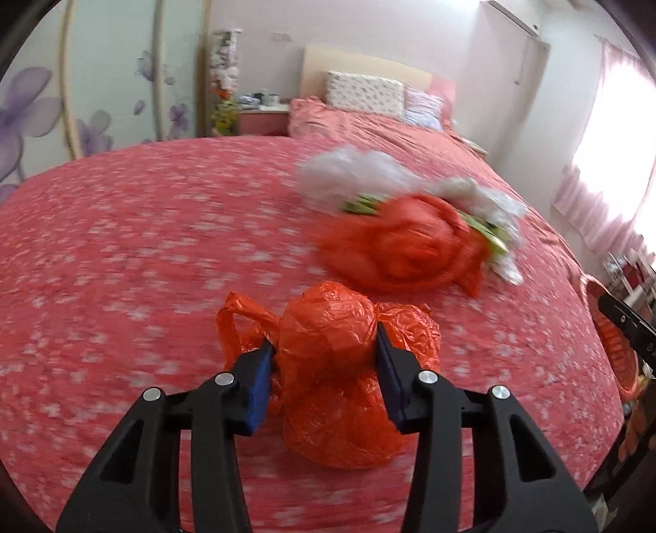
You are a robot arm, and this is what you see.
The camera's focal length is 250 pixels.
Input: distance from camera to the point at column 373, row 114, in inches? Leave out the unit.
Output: 69.9
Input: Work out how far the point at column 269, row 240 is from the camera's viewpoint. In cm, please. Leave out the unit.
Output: 20.5
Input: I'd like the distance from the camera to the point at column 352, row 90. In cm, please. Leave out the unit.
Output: 167.4
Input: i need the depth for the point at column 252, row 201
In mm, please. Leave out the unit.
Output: 242
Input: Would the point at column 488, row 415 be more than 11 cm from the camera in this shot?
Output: no
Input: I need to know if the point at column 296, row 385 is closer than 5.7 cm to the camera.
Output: no
